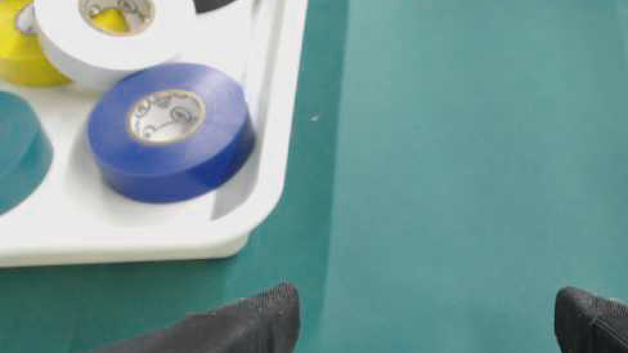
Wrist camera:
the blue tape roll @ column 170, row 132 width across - 0.071 meters
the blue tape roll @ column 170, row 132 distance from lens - 0.403 meters
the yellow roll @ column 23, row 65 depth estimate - 0.418 meters
